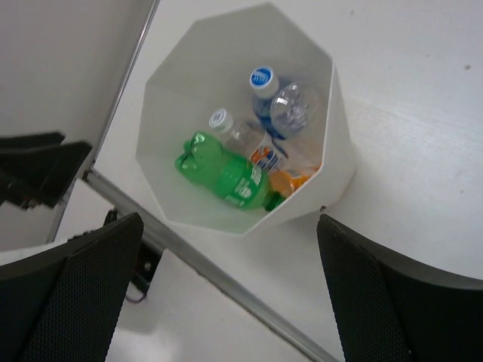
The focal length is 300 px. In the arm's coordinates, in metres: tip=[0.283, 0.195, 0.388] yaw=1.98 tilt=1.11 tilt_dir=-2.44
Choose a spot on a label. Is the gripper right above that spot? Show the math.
Label: at (242, 195)
Where the gripper would land: (355, 225)
Offset right in the picture ≈ -0.098 m
Offset up in the picture ≈ 0.035 m
Picture right, in the arm's axes = (cos(yaw), sin(yaw)) = (cos(1.98), sin(1.98)) = (-0.398, 0.917)
Picture up, in the arm's axes = (-sin(yaw), cos(yaw)) = (-0.917, -0.398)
Move = offset right × picture right + offset up × picture up = -0.098 × (-0.398, 0.917) + 0.035 × (-0.917, -0.398) = (0.007, -0.104) m
New position = tip + move = (0.283, 0.195) + (0.007, -0.104) = (0.290, 0.091) m
Length of the move = √(0.007² + (-0.104)²) = 0.104 m
Lined up (within 0.02 m)? 0.104 ≥ 0.02, so no
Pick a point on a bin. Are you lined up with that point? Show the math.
Bin: at (201, 78)
Where the gripper would land: (355, 225)
Offset right in the picture ≈ -0.123 m
Offset up in the picture ≈ 0.169 m
Picture right, in the arm's axes = (cos(yaw), sin(yaw)) = (cos(1.98), sin(1.98)) = (-0.398, 0.917)
Picture up, in the arm's axes = (-sin(yaw), cos(yaw)) = (-0.917, -0.398)
Move = offset right × picture right + offset up × picture up = -0.123 × (-0.398, 0.917) + 0.169 × (-0.917, -0.398) = (-0.106, -0.180) m
New position = tip + move = (0.283, 0.195) + (-0.106, -0.180) = (0.177, 0.015) m
Length of the move = √((-0.106)² + (-0.180)²) = 0.209 m
Lined up (within 0.02 m)? 0.209 ≥ 0.02, so no
